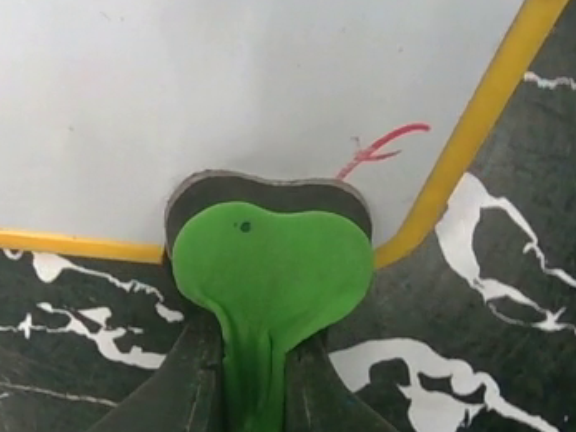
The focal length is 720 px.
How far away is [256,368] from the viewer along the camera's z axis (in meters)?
0.125

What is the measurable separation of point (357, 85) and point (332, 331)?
5.6cm

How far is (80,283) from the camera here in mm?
158

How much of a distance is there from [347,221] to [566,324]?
8.0 centimetres

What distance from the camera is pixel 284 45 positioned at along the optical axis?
14.7cm

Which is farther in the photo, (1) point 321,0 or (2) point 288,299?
(1) point 321,0

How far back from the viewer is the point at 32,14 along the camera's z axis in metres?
0.147

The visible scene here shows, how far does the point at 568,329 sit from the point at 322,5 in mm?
94

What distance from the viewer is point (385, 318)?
0.165 metres

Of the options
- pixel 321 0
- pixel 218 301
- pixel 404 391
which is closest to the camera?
pixel 218 301

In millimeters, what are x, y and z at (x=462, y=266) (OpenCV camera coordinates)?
(40, 12, 165)

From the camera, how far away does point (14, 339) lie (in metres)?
0.159

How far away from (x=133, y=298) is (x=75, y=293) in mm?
13

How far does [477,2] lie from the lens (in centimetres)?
14.7

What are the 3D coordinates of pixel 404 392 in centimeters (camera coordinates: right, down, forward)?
(2.7, 4.2, 16.9)

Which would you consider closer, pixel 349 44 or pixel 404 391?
pixel 349 44

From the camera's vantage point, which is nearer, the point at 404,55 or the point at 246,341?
the point at 246,341

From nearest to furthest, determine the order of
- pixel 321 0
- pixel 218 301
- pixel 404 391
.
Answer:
pixel 218 301 < pixel 321 0 < pixel 404 391

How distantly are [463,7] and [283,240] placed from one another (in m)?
0.065

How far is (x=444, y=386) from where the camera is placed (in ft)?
0.557

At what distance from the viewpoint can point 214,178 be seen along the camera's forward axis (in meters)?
0.128

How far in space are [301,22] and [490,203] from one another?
5.8 cm

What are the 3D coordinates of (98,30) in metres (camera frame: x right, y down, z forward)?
(-0.039, -0.038, 0.147)
